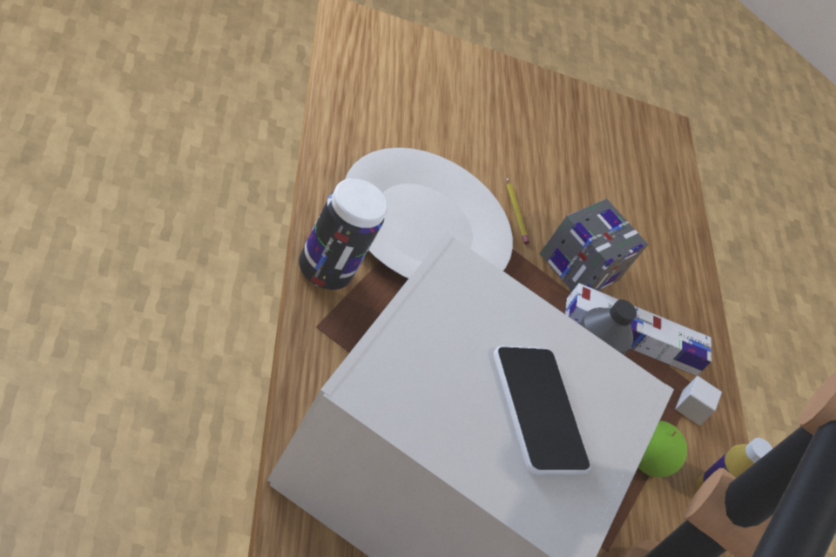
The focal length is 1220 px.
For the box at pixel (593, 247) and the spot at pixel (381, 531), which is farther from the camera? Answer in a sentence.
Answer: Of the box at pixel (593, 247) and the spot at pixel (381, 531), the more distant from the viewpoint is the box at pixel (593, 247).
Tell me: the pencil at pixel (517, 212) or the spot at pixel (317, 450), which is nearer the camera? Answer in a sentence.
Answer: Comparing how far the pencil at pixel (517, 212) and the spot at pixel (317, 450) are from the camera, the nearer is the spot at pixel (317, 450).
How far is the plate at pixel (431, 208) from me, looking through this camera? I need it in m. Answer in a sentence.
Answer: The z-distance from the camera to the plate at pixel (431, 208) is 1.64 metres.
